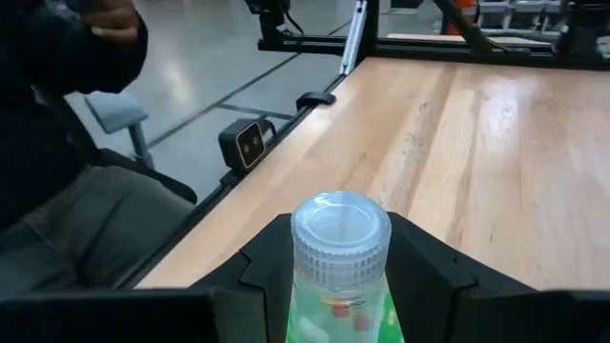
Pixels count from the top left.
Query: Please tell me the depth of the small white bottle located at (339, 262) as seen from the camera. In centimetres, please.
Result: 8.7 centimetres
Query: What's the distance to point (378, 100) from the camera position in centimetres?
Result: 48.2 centimetres
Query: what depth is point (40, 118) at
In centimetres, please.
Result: 43.1 centimetres
